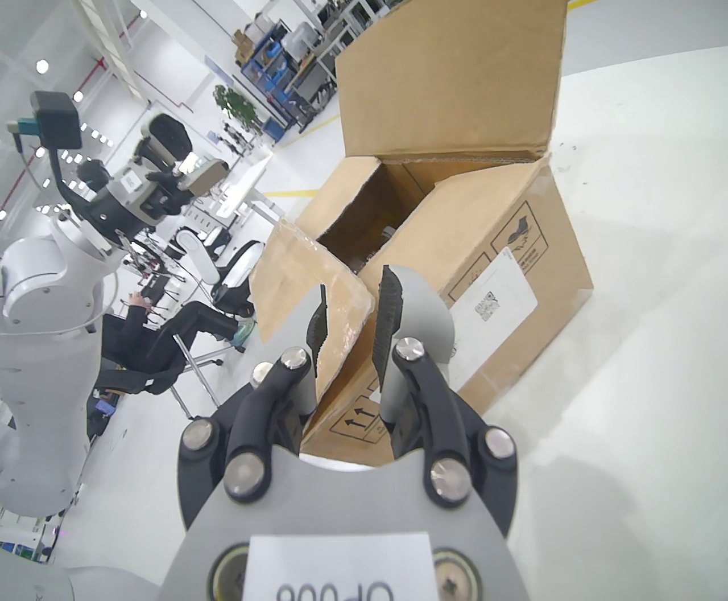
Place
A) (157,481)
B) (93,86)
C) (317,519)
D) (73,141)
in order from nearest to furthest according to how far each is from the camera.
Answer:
(317,519) < (73,141) < (157,481) < (93,86)

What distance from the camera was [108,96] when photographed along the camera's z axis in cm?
554.0

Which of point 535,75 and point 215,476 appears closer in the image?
point 215,476

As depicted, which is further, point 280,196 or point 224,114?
point 224,114

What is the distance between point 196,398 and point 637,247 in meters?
2.806

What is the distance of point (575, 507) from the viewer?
17.5 centimetres

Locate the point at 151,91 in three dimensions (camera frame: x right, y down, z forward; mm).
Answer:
(-4426, -4406, 5665)

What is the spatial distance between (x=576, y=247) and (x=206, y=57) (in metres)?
7.041

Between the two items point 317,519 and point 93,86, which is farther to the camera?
point 93,86

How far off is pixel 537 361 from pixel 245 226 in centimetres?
473.5

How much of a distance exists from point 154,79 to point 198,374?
23.472ft

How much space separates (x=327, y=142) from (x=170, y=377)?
10.295 ft

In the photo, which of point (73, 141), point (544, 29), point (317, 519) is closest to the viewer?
point (317, 519)

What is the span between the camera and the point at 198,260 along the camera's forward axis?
2.179m

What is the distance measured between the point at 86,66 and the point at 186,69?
6.710ft

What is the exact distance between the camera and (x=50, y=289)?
26.5 cm

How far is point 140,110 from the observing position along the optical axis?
5.927m

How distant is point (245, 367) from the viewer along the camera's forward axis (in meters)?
2.019

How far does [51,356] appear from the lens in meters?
0.294

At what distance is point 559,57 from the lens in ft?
0.411

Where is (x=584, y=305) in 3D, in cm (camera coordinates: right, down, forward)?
(20.8, 1.2, 23.3)

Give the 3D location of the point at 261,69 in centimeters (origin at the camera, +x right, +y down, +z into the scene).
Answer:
(-175.7, -431.6, 510.1)

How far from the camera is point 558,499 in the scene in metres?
0.184
